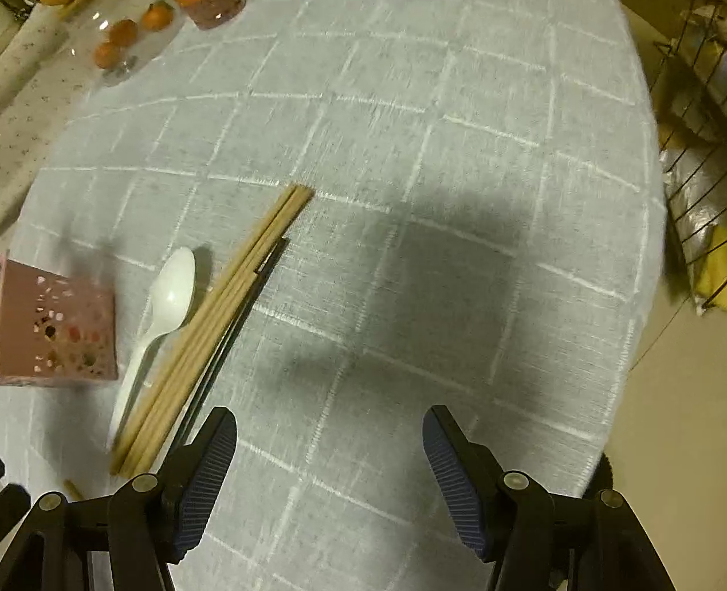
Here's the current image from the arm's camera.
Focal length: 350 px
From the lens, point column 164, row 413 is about 18.4 cm away.
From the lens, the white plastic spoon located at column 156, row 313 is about 19.0 cm away.
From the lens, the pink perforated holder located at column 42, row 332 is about 14.3 cm away.
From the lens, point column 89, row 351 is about 18.1 cm away.
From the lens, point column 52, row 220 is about 25.4 cm away.
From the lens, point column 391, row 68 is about 20.5 cm away.
